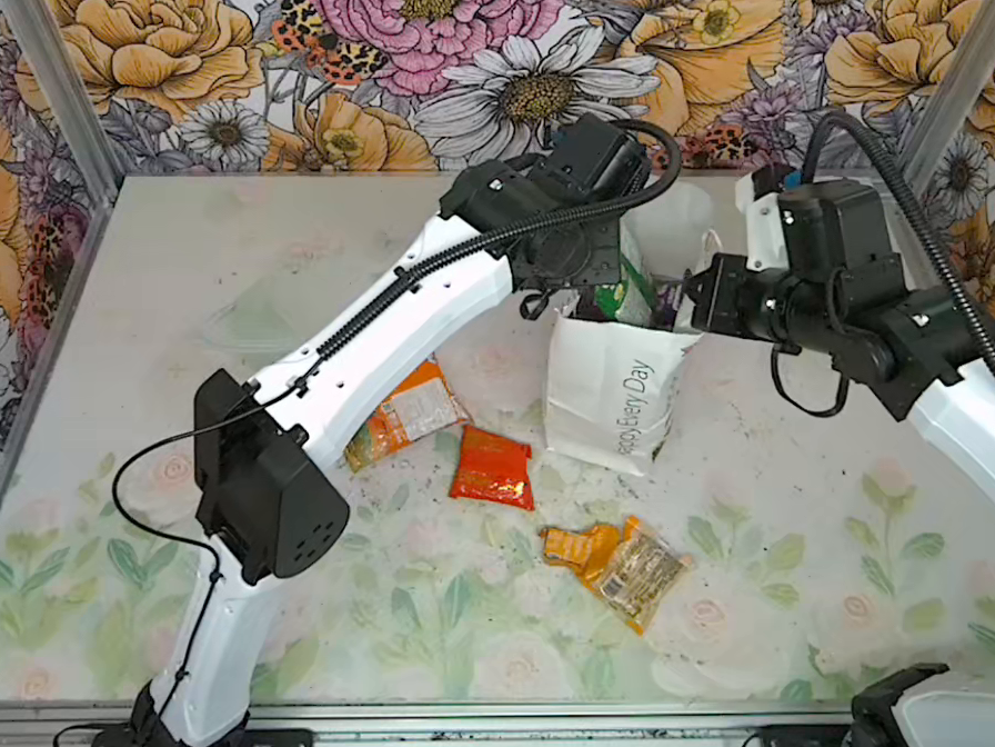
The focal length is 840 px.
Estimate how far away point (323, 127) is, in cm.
119.7
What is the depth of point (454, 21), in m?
1.073
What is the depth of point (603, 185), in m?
0.637
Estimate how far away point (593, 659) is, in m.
0.822
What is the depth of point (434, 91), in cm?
115.3
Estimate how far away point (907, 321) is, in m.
0.528
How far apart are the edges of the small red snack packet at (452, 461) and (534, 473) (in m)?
0.092
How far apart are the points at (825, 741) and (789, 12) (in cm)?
81.2
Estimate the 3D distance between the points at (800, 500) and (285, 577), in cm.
62.1
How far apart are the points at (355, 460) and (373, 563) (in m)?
0.110
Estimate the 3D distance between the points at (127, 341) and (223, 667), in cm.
54.2
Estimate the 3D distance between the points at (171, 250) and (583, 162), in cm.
71.9
